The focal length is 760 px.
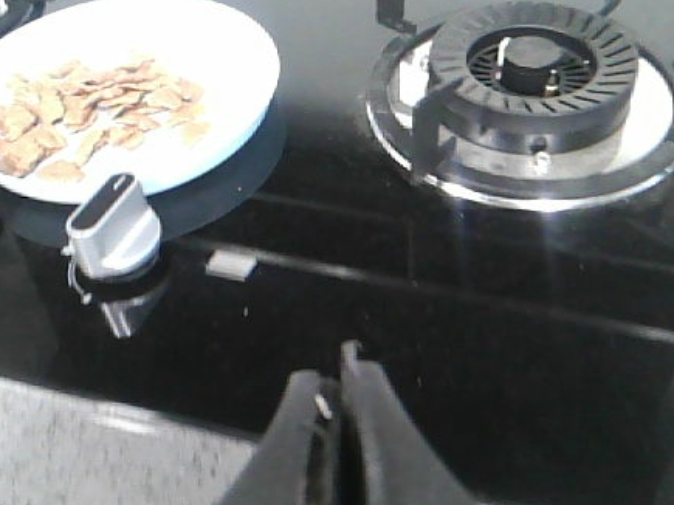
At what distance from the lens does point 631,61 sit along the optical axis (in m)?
0.403

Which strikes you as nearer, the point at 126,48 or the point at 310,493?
the point at 310,493

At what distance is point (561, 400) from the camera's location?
0.301 m

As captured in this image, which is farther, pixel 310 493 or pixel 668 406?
pixel 668 406

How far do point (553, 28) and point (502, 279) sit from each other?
0.170 meters

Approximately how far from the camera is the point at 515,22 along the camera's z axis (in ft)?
1.429

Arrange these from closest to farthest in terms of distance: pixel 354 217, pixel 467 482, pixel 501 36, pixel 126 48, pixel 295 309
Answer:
pixel 467 482 < pixel 295 309 < pixel 354 217 < pixel 501 36 < pixel 126 48

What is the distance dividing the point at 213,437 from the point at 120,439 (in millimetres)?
37

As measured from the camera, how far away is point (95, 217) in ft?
1.075

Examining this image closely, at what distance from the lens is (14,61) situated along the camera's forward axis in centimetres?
46.4

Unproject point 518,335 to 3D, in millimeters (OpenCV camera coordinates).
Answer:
(76, 34, 322)

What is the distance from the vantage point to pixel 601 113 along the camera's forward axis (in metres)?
0.380

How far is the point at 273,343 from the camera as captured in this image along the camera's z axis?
32.5 centimetres

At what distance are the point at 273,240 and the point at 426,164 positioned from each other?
8.6cm

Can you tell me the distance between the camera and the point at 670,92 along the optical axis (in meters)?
0.422

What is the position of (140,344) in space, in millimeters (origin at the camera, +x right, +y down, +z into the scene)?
(-84, 39, 329)

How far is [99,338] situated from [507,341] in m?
0.174

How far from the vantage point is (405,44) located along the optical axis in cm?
46.0

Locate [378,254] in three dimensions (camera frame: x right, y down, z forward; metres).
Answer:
(0.020, 0.001, 0.357)

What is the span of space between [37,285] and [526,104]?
25.2 centimetres

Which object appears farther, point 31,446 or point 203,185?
point 203,185

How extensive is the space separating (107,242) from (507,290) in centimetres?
17.7

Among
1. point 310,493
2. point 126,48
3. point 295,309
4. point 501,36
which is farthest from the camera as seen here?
point 126,48
